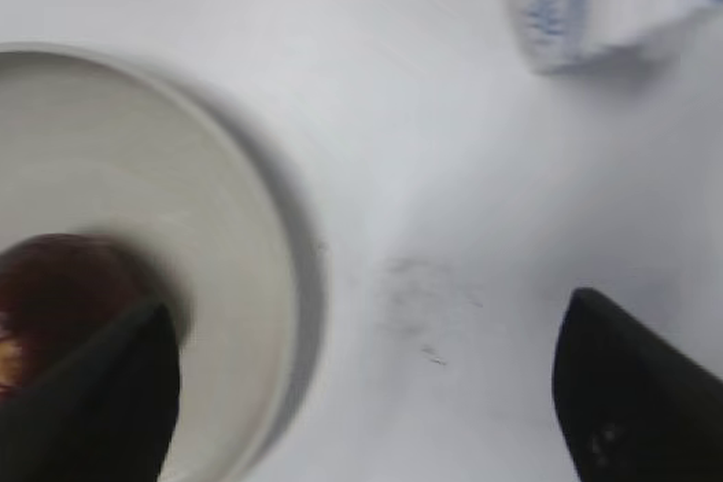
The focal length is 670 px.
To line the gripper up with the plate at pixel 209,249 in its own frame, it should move 6.1 cm to the left and 5.2 cm down.
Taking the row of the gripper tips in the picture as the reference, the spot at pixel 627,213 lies above it.
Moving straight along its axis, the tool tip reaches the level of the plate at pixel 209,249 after 13.9 cm.
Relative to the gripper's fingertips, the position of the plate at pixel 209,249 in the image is higher.
